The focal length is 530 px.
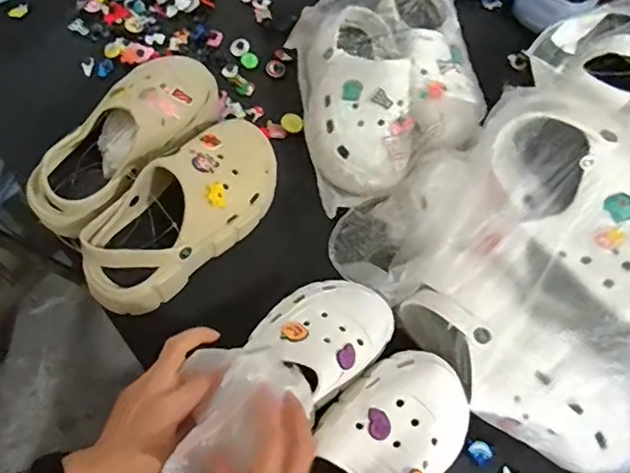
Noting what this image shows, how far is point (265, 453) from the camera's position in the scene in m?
0.387

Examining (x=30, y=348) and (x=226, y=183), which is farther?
(x=30, y=348)

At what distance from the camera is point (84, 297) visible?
50.66 inches

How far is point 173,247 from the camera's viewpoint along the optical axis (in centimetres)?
53.3

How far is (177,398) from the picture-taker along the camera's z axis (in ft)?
1.401

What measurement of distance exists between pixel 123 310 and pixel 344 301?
0.783 feet

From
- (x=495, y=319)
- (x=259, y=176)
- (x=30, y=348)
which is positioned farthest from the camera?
(x=30, y=348)

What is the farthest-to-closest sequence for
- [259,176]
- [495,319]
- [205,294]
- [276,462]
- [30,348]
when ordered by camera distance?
[30,348]
[205,294]
[259,176]
[495,319]
[276,462]

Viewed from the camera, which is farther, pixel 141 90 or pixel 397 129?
pixel 397 129

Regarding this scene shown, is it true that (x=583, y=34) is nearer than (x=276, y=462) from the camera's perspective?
No

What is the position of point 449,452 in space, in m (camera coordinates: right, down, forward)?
(0.121, 0.201, 0.519)

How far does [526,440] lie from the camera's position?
543 millimetres

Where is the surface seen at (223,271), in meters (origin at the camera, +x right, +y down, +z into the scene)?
(-0.126, 0.047, 0.703)

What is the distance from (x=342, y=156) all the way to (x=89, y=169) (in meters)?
0.294

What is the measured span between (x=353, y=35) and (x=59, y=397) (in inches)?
43.33

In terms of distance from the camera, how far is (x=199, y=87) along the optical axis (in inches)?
24.72

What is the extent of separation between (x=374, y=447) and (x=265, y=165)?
0.321 meters

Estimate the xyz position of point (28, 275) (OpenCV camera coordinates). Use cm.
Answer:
(-68.5, 9.3, 116.8)

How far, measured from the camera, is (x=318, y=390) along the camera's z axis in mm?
491

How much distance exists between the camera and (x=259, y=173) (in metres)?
0.610

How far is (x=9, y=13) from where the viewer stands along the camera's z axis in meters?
0.691

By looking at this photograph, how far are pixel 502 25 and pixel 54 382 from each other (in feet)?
3.974

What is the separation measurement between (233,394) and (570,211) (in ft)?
1.168
